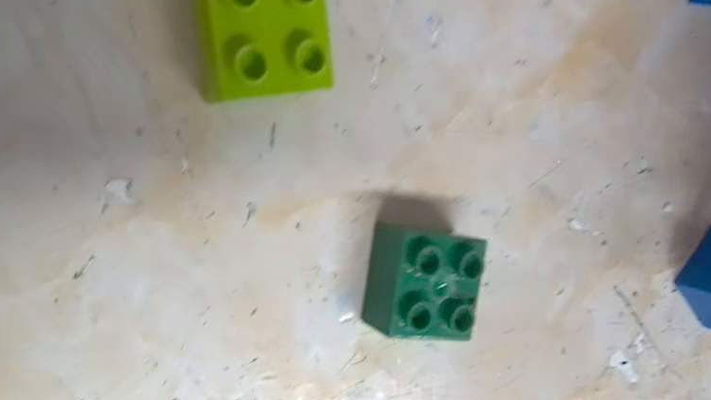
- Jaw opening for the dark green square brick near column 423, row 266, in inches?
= 1.4
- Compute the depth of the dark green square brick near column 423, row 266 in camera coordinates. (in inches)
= 7.7
